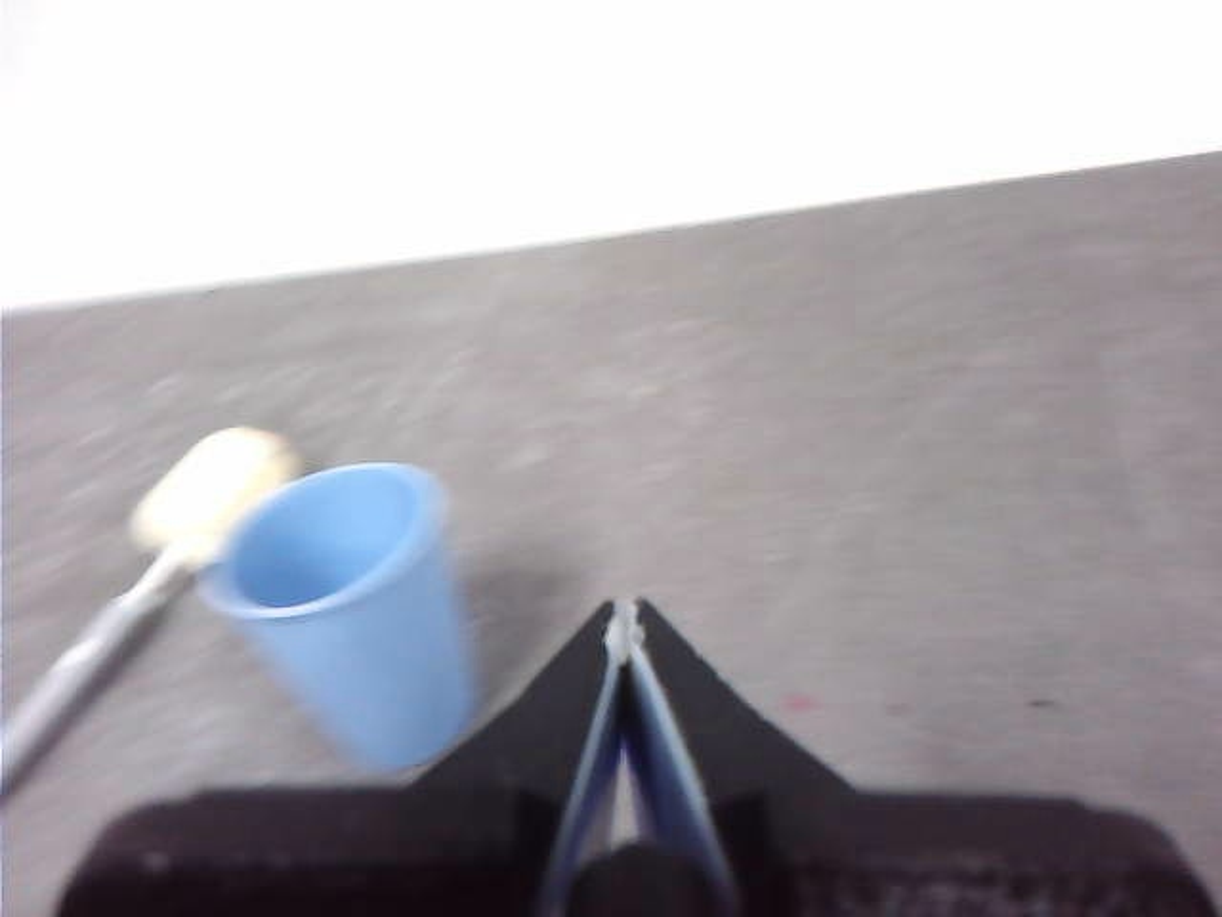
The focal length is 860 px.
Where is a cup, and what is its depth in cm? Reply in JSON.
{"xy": [388, 669], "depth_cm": 30.8}
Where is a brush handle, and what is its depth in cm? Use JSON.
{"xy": [117, 625], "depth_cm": 45.2}
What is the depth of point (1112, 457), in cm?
42.3
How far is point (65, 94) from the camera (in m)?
0.747
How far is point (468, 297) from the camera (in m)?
0.723
